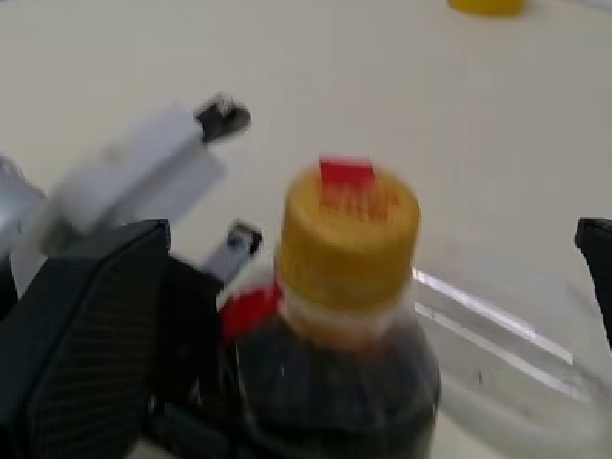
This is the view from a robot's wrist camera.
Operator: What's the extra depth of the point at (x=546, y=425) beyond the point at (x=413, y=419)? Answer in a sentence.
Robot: That's about 4.9 inches.
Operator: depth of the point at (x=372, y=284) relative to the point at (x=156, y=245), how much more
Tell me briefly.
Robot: Around 1.2 inches deeper.
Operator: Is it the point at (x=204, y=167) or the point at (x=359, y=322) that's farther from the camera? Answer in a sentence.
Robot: The point at (x=204, y=167) is further.
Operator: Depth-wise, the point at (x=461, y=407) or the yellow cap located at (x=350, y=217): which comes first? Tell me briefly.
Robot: the yellow cap located at (x=350, y=217)
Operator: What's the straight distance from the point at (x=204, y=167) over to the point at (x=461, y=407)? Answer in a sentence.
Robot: I'd say 7.3 inches.
